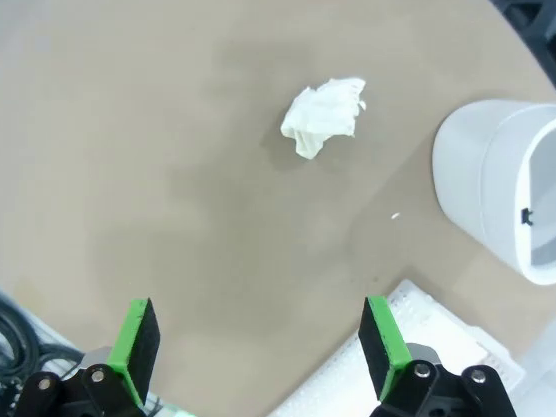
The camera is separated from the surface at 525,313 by 399 millimetres.
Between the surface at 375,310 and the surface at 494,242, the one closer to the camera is the surface at 375,310.
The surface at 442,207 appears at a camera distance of 338 millimetres.
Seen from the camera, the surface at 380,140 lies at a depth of 324 millimetres.
